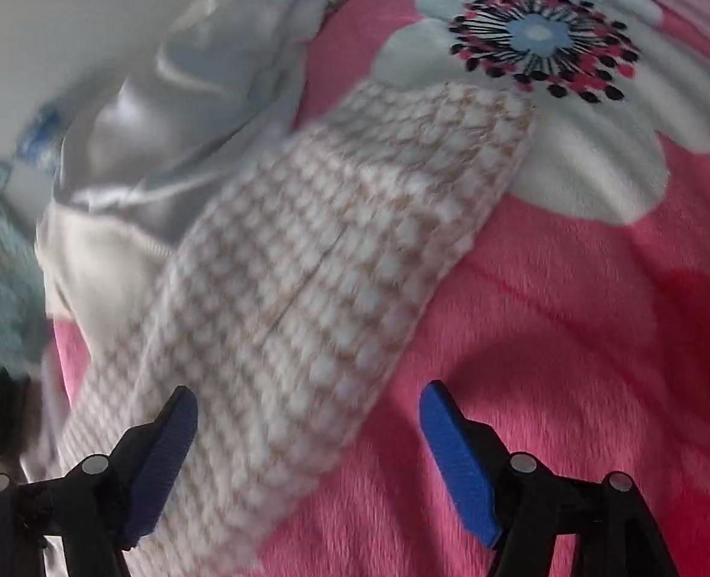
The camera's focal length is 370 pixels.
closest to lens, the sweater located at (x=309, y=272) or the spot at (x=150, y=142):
the sweater located at (x=309, y=272)
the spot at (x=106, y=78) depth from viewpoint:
114.8 centimetres
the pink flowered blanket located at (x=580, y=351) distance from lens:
9.8 centimetres
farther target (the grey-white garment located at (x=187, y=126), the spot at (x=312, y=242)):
the grey-white garment located at (x=187, y=126)
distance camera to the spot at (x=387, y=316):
12.5 centimetres
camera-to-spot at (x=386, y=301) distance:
12.4 centimetres
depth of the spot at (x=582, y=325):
10.1 centimetres
